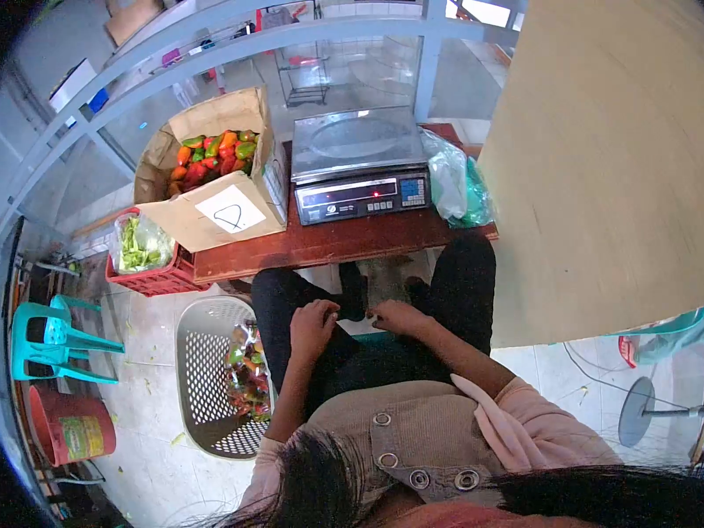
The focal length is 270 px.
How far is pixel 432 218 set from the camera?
68.2 cm

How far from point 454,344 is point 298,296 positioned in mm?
413

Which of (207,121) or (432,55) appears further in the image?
(207,121)

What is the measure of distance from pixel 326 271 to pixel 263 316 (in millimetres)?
511

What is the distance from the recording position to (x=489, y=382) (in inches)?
14.34

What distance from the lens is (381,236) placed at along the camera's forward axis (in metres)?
0.690

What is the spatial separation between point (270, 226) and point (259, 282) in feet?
0.480

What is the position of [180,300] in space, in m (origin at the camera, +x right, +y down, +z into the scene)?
(-0.806, 0.171, 1.072)

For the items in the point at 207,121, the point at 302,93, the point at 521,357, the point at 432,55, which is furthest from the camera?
the point at 302,93

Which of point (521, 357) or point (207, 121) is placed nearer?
point (207, 121)

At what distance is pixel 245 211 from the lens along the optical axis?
1.891 feet

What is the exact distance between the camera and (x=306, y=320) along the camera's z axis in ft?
1.699

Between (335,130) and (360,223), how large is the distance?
10.53 inches

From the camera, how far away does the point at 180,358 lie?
638 mm

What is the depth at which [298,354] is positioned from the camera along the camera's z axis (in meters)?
0.475

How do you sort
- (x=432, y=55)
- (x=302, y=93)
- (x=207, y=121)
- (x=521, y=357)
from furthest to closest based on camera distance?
(x=302, y=93)
(x=521, y=357)
(x=207, y=121)
(x=432, y=55)

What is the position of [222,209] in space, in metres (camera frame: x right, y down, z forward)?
(-0.282, -0.117, 0.531)

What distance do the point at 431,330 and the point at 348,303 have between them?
53.8 centimetres

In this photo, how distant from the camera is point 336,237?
0.695 meters

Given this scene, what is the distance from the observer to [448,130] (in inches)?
30.71

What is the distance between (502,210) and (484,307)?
27.8cm

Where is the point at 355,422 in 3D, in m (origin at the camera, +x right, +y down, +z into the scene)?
(0.001, 0.181, 0.272)

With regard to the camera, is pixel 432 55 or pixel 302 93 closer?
pixel 432 55
